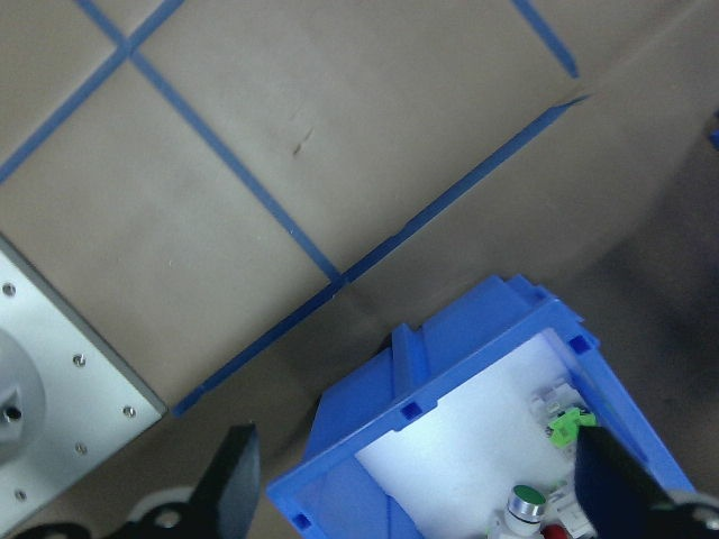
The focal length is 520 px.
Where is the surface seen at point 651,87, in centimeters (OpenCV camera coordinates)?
(19.9, -12.7, 36.0)

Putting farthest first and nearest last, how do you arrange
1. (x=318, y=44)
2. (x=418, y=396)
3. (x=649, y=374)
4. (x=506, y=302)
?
(x=649, y=374)
(x=318, y=44)
(x=506, y=302)
(x=418, y=396)

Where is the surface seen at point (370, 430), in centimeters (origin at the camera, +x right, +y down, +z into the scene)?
(0.3, 8.6, 27.9)

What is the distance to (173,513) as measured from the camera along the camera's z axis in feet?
0.34

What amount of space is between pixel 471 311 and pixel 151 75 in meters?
0.28

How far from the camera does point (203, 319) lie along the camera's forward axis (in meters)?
0.41

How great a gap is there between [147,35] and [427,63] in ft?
0.66

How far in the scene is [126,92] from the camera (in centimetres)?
38.1

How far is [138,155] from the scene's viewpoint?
1.280 ft

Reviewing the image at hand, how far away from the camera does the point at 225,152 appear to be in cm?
38.5

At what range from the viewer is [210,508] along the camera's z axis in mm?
106

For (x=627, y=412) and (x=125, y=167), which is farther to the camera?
(x=125, y=167)

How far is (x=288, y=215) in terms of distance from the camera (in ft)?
1.29

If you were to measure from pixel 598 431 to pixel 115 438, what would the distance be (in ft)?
1.34

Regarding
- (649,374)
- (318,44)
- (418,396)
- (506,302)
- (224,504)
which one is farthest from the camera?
(649,374)

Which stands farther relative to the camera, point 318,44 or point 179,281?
point 179,281

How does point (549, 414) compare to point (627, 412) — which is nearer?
point (627, 412)

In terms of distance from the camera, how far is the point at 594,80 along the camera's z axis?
36.2 cm

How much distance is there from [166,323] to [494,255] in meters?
0.26

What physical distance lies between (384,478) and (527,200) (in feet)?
0.80

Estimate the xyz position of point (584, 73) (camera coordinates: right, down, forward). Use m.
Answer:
(0.153, -0.137, 0.361)

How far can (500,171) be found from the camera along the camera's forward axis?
14.87 inches

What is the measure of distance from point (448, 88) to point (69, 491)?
45.6 centimetres
